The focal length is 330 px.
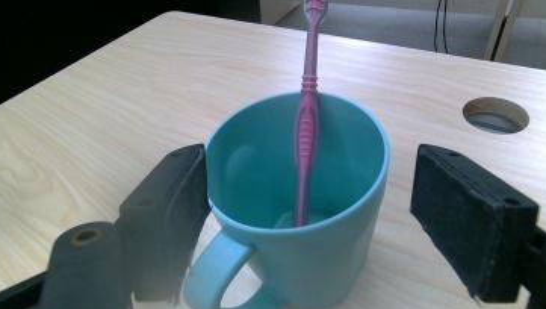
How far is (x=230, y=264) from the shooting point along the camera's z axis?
0.13 m

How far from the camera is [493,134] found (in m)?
0.26

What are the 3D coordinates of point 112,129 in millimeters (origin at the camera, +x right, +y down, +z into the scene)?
(-174, -27, 361)

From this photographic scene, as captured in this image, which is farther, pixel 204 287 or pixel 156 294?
pixel 204 287

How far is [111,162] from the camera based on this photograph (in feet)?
1.06

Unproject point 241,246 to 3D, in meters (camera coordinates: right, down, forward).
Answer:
(-0.012, 0.036, 0.130)

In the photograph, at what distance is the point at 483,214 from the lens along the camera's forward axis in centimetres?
6.9

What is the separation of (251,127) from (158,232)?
118 mm

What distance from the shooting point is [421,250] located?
209 mm

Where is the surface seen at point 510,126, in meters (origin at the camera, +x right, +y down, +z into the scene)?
(0.208, -0.025, 0.281)

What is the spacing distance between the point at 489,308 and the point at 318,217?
109 mm

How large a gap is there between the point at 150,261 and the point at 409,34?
1616mm

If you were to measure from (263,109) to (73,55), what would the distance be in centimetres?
113.2

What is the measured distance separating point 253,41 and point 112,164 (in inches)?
9.60

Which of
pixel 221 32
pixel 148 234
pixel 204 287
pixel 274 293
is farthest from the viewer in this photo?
pixel 221 32

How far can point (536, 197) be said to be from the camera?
0.717 ft

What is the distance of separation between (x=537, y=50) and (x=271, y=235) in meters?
1.69

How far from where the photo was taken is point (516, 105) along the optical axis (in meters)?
0.28

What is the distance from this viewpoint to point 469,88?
0.30 metres

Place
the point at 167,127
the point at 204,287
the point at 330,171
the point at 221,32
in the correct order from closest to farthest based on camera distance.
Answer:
the point at 204,287
the point at 330,171
the point at 167,127
the point at 221,32

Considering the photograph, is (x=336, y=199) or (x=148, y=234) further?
(x=336, y=199)

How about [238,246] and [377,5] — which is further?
[377,5]

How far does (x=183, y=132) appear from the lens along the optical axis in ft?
1.10
